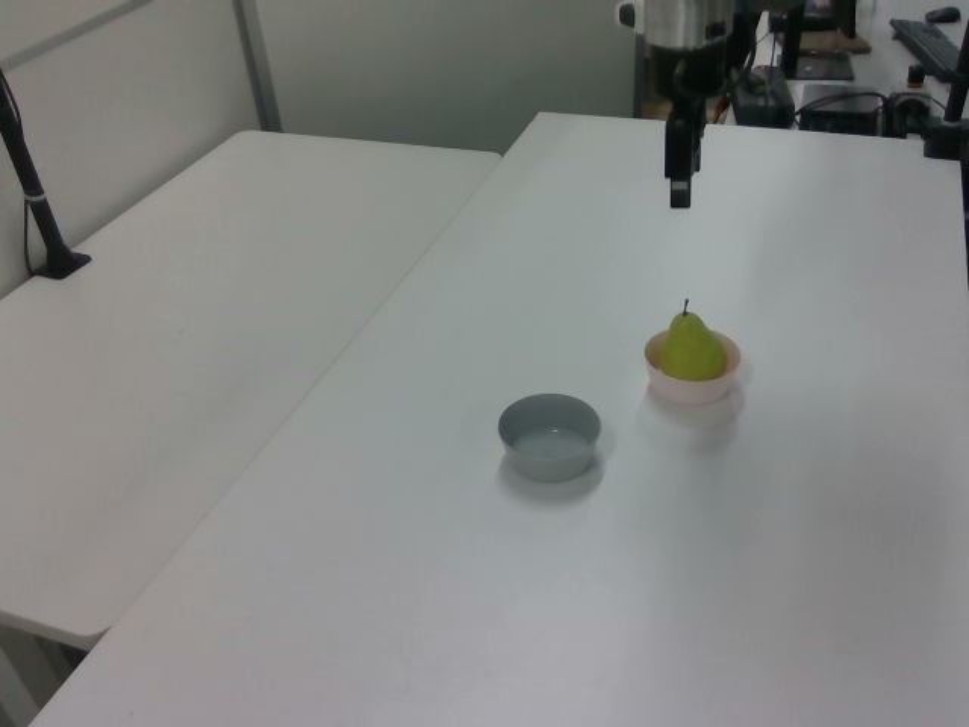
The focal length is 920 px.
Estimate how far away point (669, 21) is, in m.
0.894
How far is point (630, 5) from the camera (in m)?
0.949
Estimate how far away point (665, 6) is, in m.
0.888
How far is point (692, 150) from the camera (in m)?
0.963
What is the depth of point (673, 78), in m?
0.930
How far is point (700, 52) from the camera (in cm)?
93.1
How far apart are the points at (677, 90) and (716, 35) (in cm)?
6.4
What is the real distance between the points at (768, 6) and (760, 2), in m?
0.010
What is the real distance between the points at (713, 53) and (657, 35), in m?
0.059
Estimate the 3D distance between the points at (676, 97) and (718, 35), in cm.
7.1
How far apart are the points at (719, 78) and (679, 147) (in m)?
0.083
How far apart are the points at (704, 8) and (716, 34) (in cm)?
2.8
